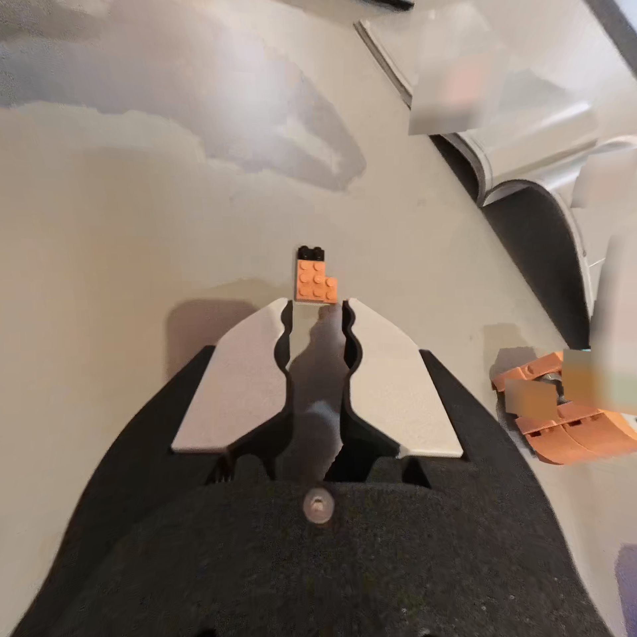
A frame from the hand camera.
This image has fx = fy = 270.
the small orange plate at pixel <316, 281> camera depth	16 cm
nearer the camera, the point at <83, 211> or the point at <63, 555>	The point at <63, 555>
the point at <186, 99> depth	18 cm
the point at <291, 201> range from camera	17 cm
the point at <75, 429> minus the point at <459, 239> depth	-6 cm
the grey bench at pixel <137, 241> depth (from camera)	15 cm
